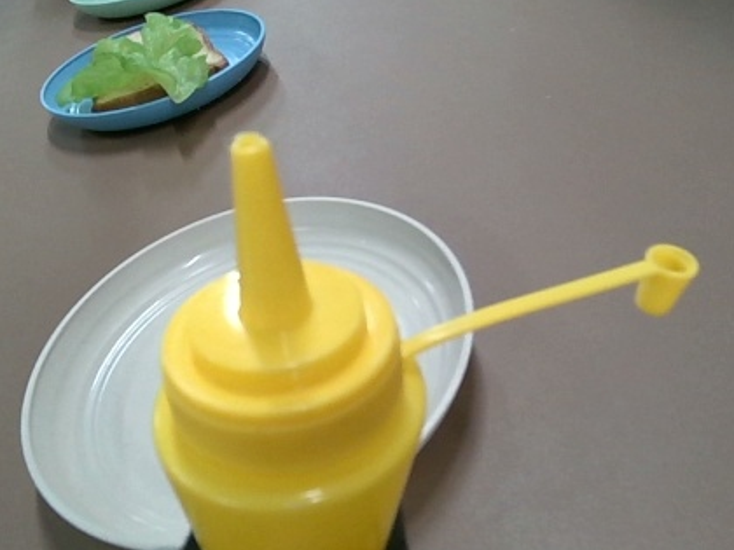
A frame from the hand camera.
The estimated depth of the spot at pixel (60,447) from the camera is 28 centimetres.
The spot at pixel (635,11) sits 52 centimetres from the camera.
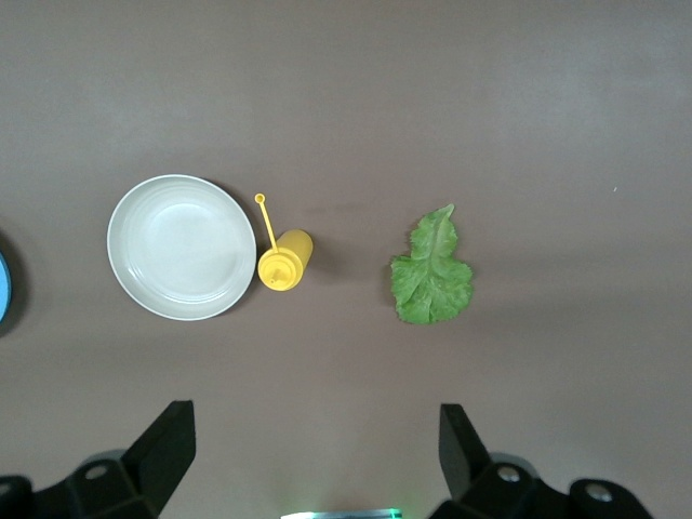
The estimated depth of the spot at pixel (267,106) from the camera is 54 centimetres.
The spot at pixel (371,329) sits 61 centimetres from the camera.
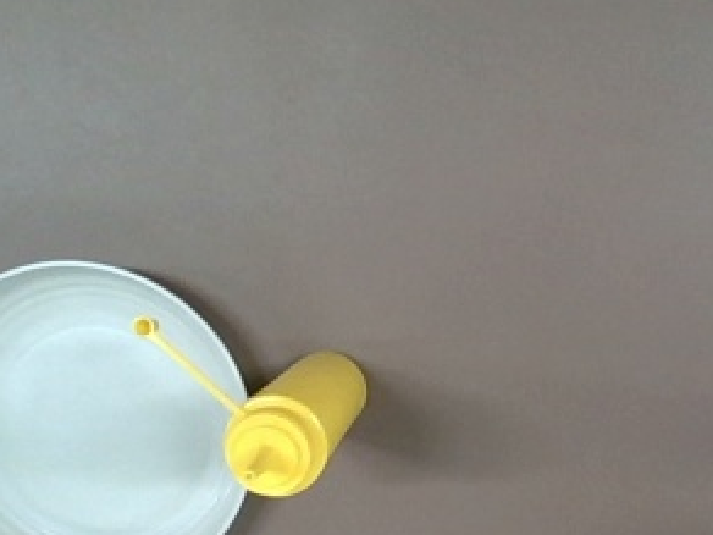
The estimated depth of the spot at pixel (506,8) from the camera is 54 centimetres.
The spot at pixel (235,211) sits 57 centimetres from the camera.
